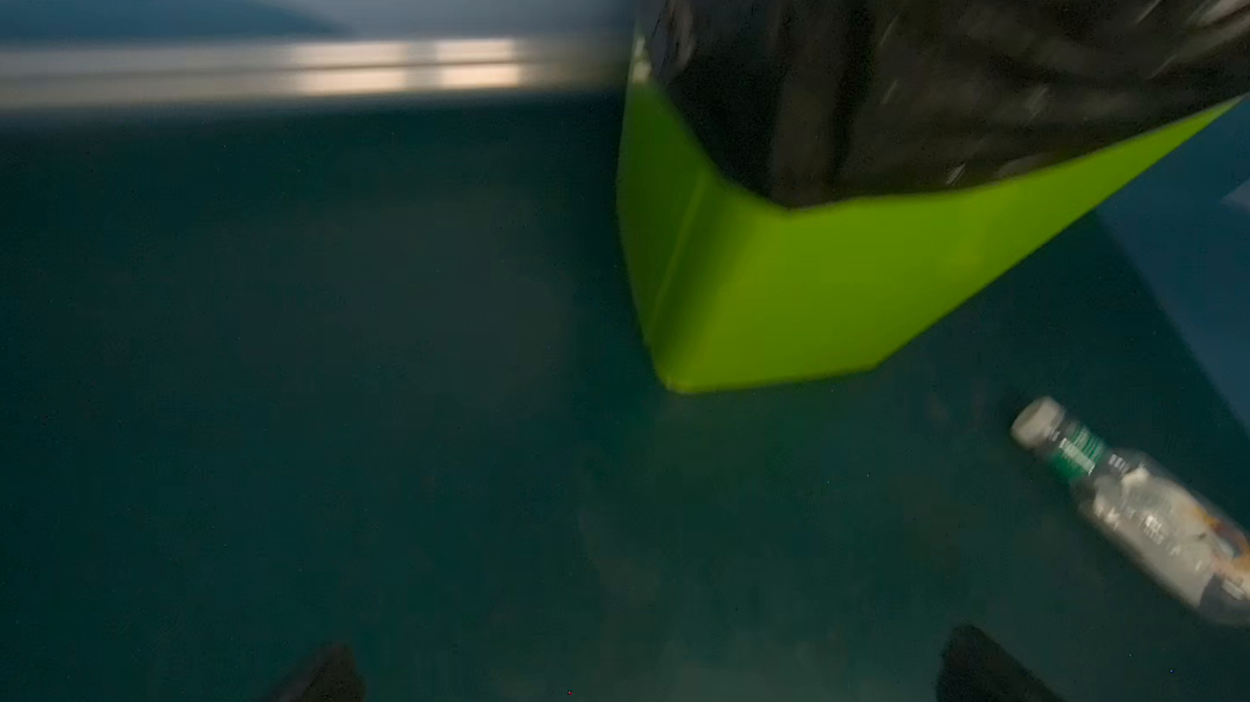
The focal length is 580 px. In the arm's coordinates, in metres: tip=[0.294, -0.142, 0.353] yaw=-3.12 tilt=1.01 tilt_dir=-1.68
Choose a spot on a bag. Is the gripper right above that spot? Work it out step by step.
Bag: pixel (910, 26)
Going straight down, the gripper lands at: (535, 679)
Offset right in the picture ≈ 0.088 m
Offset up in the picture ≈ 0.165 m
Picture right, in the arm's axes = (cos(yaw), sin(yaw)) = (cos(-3.12), sin(-3.12)) = (-1.000, -0.022)
Picture up, in the arm's axes = (-sin(yaw), cos(yaw)) = (0.022, -1.000)
Move = offset right × picture right + offset up × picture up = 0.088 × (-1.000, -0.022) + 0.165 × (0.022, -1.000) = (-0.084, -0.167) m
Goal = tip + move = (0.294, -0.142) + (-0.084, -0.167) = (0.210, -0.309) m
Distance to move = √((-0.084)² + (-0.167)²) = 0.187 m
Lined up (within 0.02 m)? 0.187 ≥ 0.02, so no
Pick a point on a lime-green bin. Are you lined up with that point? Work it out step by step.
Lime-green bin: pixel (772, 295)
Going straight down, the gripper lands at: (535, 679)
Offset right in the picture ≈ 0.115 m
Offset up in the picture ≈ 0.182 m
Picture right, in the arm's axes = (cos(yaw), sin(yaw)) = (cos(-3.12), sin(-3.12)) = (-1.000, -0.022)
Picture up, in the arm's axes = (-sin(yaw), cos(yaw)) = (0.022, -1.000)
Move = offset right × picture right + offset up × picture up = 0.115 × (-1.000, -0.022) + 0.182 × (0.022, -1.000) = (-0.111, -0.185) m
Goal = tip + move = (0.294, -0.142) + (-0.111, -0.185) = (0.183, -0.327) m
Distance to move = √((-0.111)² + (-0.185)²) = 0.216 m
Lined up (within 0.02 m)? 0.216 ≥ 0.02, so no
